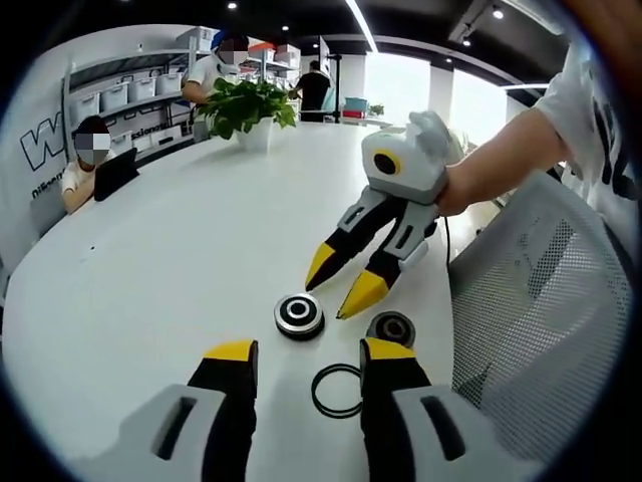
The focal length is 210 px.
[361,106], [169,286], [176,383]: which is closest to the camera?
[176,383]

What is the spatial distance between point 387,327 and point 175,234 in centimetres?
32.9

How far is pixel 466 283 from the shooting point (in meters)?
0.218

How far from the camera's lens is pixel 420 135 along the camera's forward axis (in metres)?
0.144

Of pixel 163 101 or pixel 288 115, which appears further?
pixel 163 101

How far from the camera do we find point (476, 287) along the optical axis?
0.655 ft

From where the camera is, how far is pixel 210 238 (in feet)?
0.930

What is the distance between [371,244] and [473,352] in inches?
7.58

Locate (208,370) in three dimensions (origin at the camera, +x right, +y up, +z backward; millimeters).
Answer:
(-47, -54, -70)

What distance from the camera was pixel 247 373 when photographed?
74mm

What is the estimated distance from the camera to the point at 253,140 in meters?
0.686

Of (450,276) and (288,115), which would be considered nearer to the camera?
(450,276)

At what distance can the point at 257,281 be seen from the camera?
0.225 meters

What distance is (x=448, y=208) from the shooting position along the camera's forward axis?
0.200m

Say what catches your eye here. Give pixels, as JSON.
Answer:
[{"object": "ring", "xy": [336, 391]}]

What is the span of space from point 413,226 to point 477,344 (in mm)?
144

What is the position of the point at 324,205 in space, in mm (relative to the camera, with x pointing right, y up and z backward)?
(11, 69, -367)

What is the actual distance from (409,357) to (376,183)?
17.0 cm
